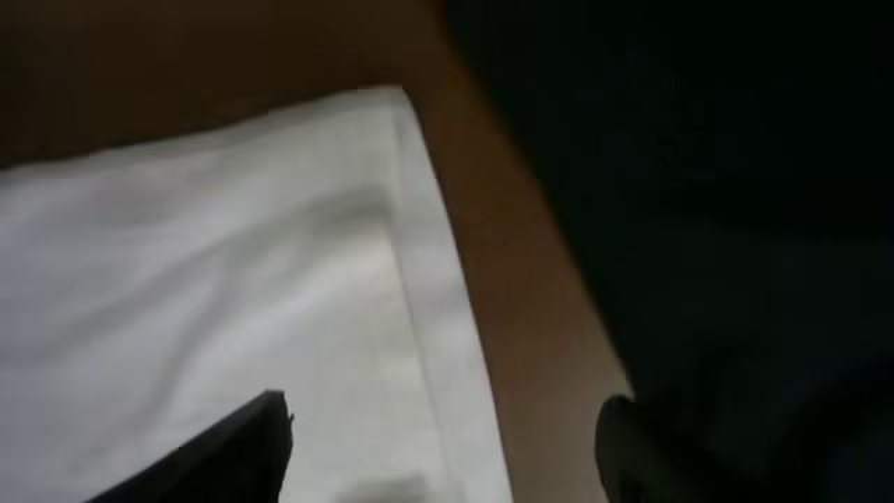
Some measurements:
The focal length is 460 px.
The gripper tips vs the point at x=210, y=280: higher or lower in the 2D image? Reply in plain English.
The gripper tips are lower in the 2D image.

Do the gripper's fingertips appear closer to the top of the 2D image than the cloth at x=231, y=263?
No.

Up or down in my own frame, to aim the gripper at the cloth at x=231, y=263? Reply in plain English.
To aim directly at the cloth at x=231, y=263, the end effector must shift, in its own frame, down.

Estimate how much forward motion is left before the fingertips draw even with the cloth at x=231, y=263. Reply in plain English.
Along where the gripper points, the separation between its tips and the cloth at x=231, y=263 is 11.4cm.

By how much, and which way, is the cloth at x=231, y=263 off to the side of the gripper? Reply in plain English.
Measured left/right from the fingertips, the cloth at x=231, y=263 sits 9.8cm to the left.

